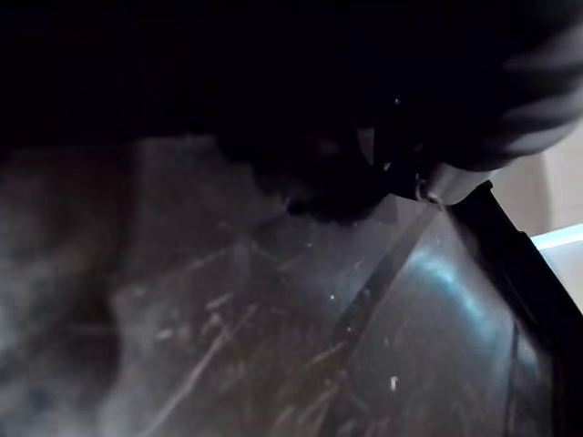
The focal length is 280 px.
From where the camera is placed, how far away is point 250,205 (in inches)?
2.84

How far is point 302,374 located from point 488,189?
179 mm

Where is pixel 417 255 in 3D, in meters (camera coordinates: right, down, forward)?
(0.054, 0.009, 0.129)

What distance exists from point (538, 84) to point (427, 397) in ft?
0.341

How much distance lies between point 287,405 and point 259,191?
50mm

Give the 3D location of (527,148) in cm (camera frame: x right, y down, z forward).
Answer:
(4.9, -1.9, 6.1)

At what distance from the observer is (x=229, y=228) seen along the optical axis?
67 millimetres

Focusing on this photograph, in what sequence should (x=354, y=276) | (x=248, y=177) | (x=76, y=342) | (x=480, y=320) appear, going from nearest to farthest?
(x=76, y=342) < (x=248, y=177) < (x=354, y=276) < (x=480, y=320)

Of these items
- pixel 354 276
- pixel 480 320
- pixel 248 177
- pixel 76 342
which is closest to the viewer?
pixel 76 342

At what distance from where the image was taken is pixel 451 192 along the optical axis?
0.083 meters

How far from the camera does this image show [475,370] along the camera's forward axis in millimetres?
136

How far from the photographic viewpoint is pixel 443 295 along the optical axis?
0.135 meters

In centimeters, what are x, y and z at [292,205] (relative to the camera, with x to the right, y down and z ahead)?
(-0.1, -0.9, 8.4)

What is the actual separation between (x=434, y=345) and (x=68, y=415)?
121 millimetres

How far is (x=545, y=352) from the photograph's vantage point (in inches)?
7.41

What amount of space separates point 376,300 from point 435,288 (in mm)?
44

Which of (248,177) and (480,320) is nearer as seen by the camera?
(248,177)

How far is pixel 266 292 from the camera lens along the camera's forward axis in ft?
0.221

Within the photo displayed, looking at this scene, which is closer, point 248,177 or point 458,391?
point 248,177

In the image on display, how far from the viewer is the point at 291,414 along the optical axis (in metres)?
0.061

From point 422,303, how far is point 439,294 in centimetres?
1.6

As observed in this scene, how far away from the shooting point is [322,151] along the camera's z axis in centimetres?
9.3

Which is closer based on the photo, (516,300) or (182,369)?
(182,369)
